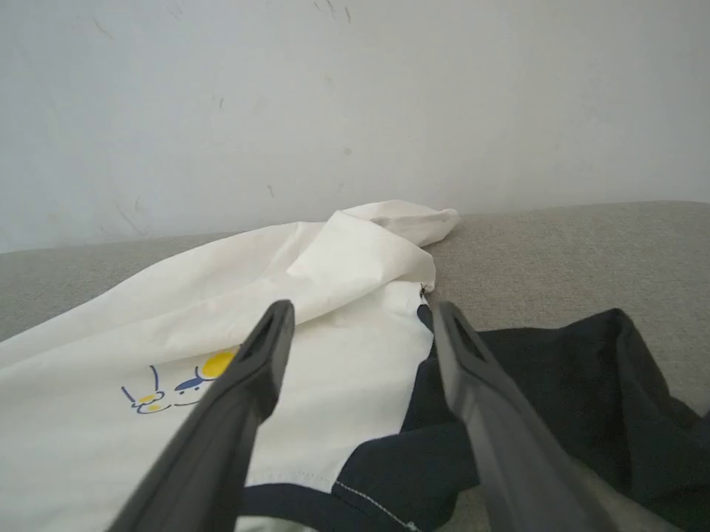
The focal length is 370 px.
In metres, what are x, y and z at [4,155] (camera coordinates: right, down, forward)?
(-0.542, -0.171, 0.553)

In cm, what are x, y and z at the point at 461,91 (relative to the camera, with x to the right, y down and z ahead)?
(12.3, -20.4, 42.1)

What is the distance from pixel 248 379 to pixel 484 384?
5.2cm

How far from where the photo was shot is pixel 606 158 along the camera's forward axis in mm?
443

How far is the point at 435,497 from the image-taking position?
146 mm

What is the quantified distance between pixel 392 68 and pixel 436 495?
41.9 centimetres

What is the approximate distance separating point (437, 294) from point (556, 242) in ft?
0.43

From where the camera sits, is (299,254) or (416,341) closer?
(416,341)

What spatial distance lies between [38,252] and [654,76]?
0.78 meters

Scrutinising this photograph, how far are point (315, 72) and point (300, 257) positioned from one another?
252 mm

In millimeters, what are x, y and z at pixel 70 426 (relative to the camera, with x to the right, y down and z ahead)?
(-171, 97, 218)

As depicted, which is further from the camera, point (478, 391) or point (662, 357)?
point (662, 357)

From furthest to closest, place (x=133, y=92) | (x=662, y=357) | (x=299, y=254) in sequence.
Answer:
(x=133, y=92) > (x=299, y=254) > (x=662, y=357)

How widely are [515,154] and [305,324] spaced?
359mm

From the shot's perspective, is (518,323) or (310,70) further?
(310,70)

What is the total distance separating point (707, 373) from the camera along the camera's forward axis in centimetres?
19.8

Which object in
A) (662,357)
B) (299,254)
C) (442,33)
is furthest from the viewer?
(442,33)

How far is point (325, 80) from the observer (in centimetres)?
43.4

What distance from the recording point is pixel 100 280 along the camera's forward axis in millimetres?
378

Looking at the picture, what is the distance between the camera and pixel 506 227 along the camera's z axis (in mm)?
360

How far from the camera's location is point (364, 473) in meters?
0.15

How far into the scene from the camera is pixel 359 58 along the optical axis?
41.4 cm

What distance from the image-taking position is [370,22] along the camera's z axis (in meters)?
0.39
